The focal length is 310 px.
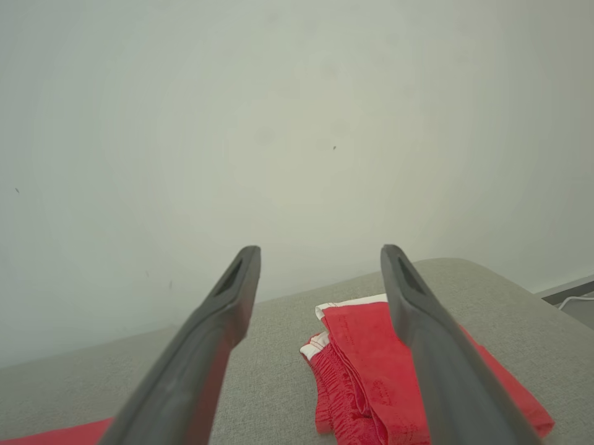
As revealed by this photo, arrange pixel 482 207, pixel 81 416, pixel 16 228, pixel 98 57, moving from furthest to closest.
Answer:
1. pixel 482 207
2. pixel 16 228
3. pixel 98 57
4. pixel 81 416

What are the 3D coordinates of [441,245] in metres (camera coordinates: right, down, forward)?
(0.321, 0.050, 0.646)

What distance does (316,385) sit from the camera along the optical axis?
26.6 cm

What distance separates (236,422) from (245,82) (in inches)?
19.28

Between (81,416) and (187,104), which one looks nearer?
(81,416)

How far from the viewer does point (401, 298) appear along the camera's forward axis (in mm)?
79

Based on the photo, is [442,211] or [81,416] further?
[442,211]

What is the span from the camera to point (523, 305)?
0.340 metres

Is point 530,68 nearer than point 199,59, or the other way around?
point 199,59

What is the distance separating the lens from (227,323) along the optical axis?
80 millimetres

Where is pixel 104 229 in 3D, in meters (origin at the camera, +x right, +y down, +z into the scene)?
(-0.340, 0.013, 0.572)

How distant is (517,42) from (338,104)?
0.388 metres

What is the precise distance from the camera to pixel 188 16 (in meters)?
0.495

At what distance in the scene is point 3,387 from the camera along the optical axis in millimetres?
400

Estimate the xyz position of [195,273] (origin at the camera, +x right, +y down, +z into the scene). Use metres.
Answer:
(-0.195, 0.098, 0.610)

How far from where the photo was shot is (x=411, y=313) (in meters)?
0.074

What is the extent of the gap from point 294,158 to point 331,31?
22.9 cm

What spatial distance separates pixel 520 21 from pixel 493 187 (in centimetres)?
33.2

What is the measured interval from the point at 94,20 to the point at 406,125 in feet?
1.793

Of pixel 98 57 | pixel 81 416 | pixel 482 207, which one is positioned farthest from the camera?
pixel 482 207

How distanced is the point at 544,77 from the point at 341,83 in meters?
0.438

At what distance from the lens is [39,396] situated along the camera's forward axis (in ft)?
1.189

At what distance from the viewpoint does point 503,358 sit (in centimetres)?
26.7
